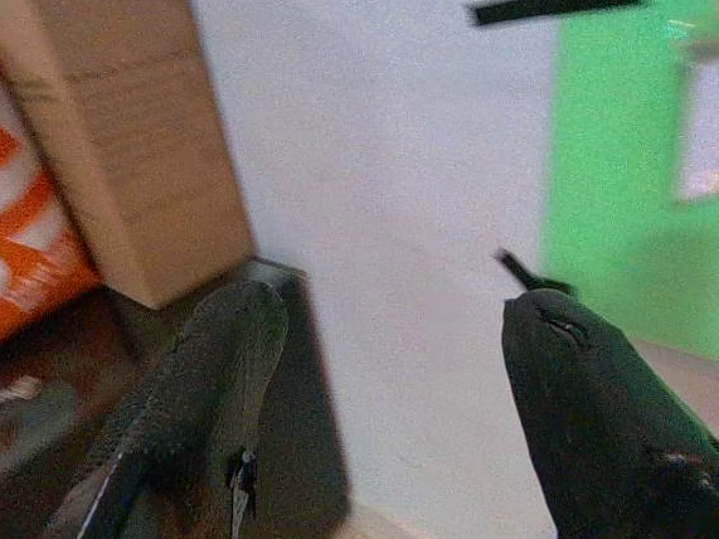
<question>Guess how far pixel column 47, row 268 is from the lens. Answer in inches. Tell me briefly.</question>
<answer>Maybe 25.3 in.</answer>
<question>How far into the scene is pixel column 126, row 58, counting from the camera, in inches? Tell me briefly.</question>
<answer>Depth: 21.8 in.</answer>
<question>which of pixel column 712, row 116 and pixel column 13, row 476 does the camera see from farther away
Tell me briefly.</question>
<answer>That's pixel column 13, row 476.</answer>
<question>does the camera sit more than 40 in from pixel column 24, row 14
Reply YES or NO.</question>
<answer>NO</answer>
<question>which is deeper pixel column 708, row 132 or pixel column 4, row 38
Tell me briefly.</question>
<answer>Probably pixel column 4, row 38.</answer>
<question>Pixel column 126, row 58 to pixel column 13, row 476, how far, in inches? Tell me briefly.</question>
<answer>I'd say 17.3 in.</answer>
